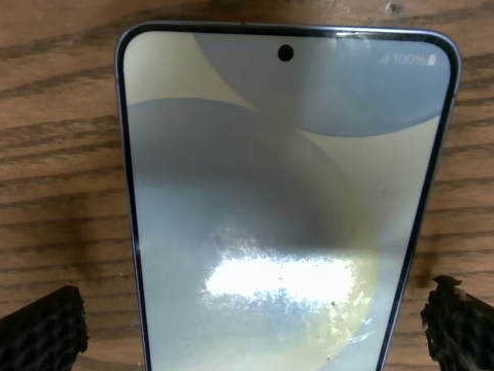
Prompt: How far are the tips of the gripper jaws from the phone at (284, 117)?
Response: Approximately 0.054 meters

